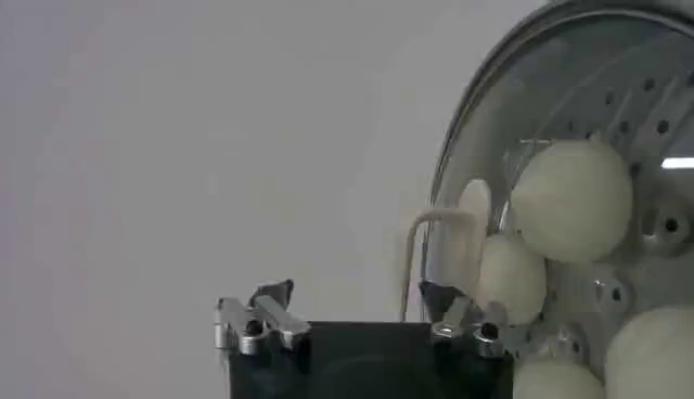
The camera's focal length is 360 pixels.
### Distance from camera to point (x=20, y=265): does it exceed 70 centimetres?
No.

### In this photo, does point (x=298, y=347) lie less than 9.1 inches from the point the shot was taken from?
Yes.

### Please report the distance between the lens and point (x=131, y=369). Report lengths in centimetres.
52.1 centimetres.

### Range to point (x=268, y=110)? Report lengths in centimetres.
49.8 centimetres.

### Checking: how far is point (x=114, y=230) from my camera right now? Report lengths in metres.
0.492 metres.

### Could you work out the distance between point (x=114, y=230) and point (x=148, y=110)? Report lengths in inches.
6.8 inches.

